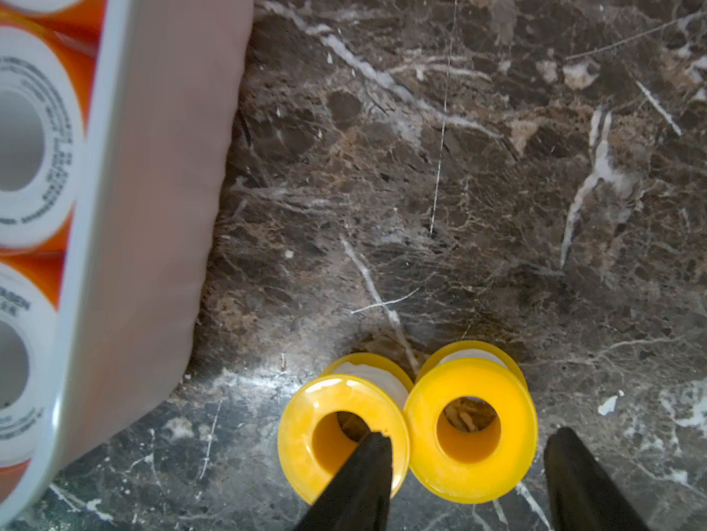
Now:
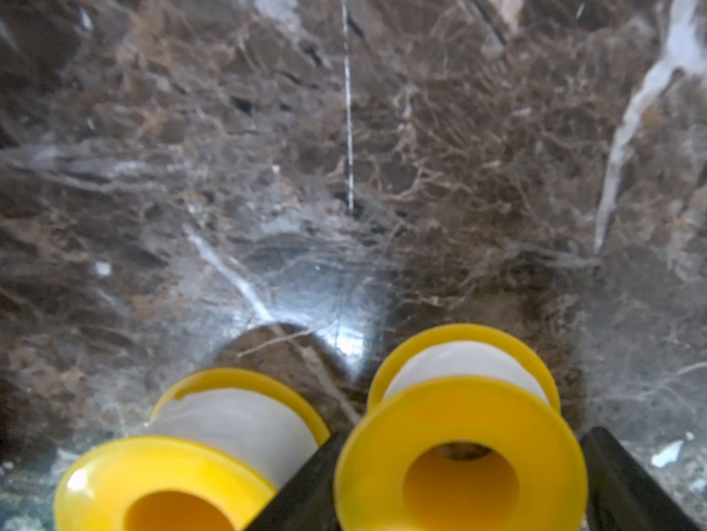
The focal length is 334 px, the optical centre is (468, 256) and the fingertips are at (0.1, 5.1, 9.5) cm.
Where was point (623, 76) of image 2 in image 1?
[573, 179]
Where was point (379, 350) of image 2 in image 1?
[434, 316]
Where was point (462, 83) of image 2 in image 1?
[495, 176]
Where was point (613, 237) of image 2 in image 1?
[570, 260]
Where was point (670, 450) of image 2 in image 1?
[609, 403]
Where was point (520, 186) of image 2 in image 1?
[521, 228]
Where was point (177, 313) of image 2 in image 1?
[322, 283]
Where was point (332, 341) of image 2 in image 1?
[408, 308]
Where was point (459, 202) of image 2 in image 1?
[488, 234]
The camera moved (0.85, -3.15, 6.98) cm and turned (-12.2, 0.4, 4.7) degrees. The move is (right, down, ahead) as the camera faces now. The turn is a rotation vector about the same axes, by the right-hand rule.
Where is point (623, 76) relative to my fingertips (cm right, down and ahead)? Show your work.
In image 1: (573, 179)
Lens distortion: small
Without the rotation = (573, 179) rotated by (12.2, -0.4, -4.7) degrees = (568, 90)
Parallax in x = 568 - 623 = -55 px
Pixels from centre = 568 - 468 = 100 px
Depth = (focal length · move right - pixels from centre · move ahead) / parallax = (334 · 0.85 - 100 · 6.98) / (-55) = (283.9 - 698) / (-55) = -414.1 / (-55) = 7.5 cm
Right of the camera ≈ 3.5 cm
Down from the camera ≈ -3.8 cm
From the fingertips = (right, down, depth) - fingertips = (3.5, -3.8, 7.5) - (0.1, 5.1, 9.5) = (3.4, -8.9, -2.0) cm
Between the fingers? no
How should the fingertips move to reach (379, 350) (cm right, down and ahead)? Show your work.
In image 1: (434, 316)
Lens distortion: small
Without the rotation = (434, 316) rotated by (12.2, -0.4, -4.7) degrees = (434, 247)
Parallax in y = 247 - 350 = -103 px
Pixels from centre = 247 - 256 = -9 px
Depth = (focal length · move down - pixels from centre · move ahead) / parallax = (334 · (-3.15) - (-9) · 6.98) / (-103) = (-1052.1 - (-62.82)) / (-103) = -989.28 / (-103) = 9.6 cm
Right of the camera ≈ -2.6 cm
Down from the camera ≈ 2.5 cm
From the fingertips = (right, down, depth) - fingertips = (-2.6, 2.5, 9.6) - (0.1, 5.1, 9.5) = (-2.7, -2.6, 0.1) cm
Between the fingers? no
